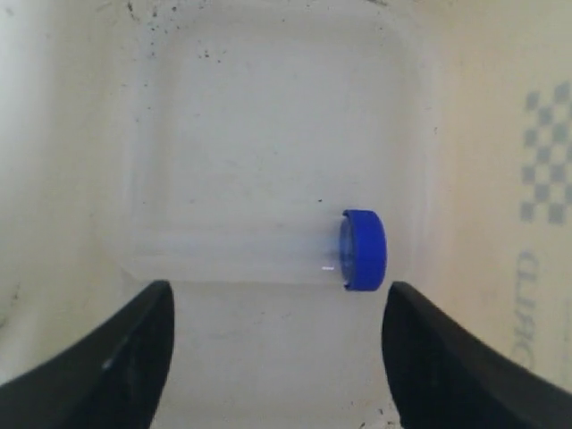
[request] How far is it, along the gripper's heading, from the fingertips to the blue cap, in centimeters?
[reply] 6.3 centimetres
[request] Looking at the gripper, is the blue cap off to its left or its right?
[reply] right
